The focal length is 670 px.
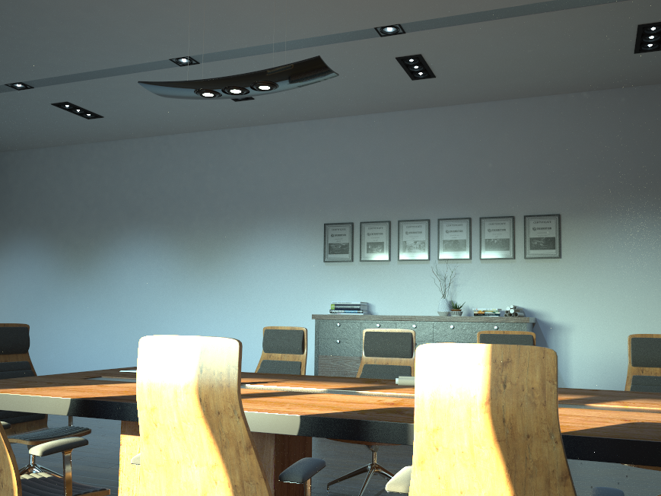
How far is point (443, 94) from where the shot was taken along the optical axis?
762 cm

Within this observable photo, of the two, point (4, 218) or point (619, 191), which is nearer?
point (619, 191)

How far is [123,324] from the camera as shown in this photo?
9402mm

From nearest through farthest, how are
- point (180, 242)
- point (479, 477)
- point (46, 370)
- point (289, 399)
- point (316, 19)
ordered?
point (479, 477)
point (289, 399)
point (316, 19)
point (180, 242)
point (46, 370)

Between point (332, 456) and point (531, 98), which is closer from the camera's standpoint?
point (332, 456)

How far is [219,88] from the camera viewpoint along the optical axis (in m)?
3.98

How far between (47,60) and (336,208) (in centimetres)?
361

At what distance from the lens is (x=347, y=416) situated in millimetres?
2686

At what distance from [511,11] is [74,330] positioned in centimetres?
733

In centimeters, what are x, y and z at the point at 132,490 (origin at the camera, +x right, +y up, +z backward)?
(-110, -135, -371)

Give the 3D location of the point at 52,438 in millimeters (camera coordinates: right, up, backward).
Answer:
(-1744, -1194, -4180)

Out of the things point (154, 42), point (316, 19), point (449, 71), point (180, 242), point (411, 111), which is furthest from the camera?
point (180, 242)

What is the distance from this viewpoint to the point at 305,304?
8.42 metres

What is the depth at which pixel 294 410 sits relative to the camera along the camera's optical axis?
2.84 m

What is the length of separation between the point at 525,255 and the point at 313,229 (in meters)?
2.60

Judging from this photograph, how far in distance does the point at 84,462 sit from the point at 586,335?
5115 mm

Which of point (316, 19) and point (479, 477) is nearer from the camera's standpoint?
point (479, 477)

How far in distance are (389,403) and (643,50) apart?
4.86 m

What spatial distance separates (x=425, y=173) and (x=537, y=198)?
4.33 ft

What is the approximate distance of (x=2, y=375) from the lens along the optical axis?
4.42 m

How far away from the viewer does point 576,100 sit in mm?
7484

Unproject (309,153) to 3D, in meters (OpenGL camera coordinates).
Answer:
(-0.27, 1.21, -8.61)

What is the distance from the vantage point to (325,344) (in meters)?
7.48
